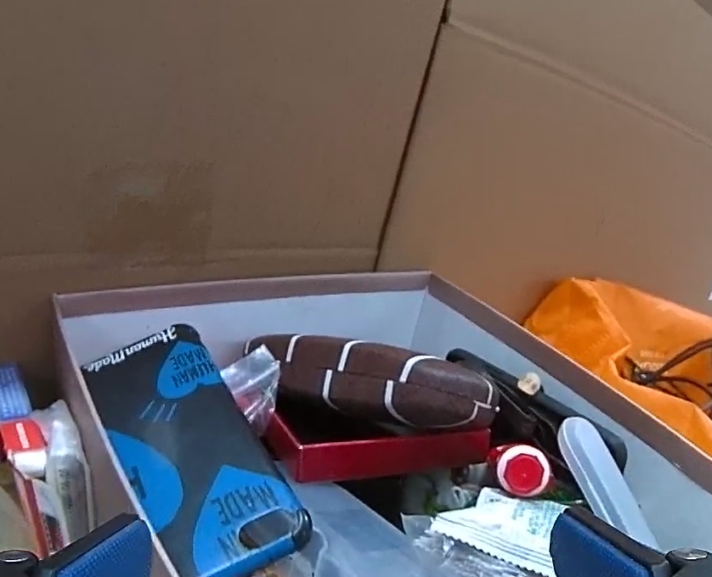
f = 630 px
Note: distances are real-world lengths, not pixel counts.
Work out how far the spot at [582, 117] is from the spot at [144, 116].
=> around 34 cm
How far apart are the spot at [242, 501] and the spot at [88, 414] in real space, point to point?
=> around 7 cm
Could you check which is nearer to the camera, the spot at [335, 495] or the spot at [375, 140]?
=> the spot at [335, 495]
Tell me whether the spot at [242, 501] is closer to the camera than the spot at [460, 293]. Yes or no?
=> yes
Distance of the spot at [88, 414] from the lens?
=> around 23 cm
What depth does the camera see the spot at [582, 117] at?
=> around 48 cm
Distance of the spot at [460, 293] relative to the spot at [335, 495]?
=> around 21 cm
Tell me the distance from the viewpoint to the spot at [144, 116].
=> around 30 cm
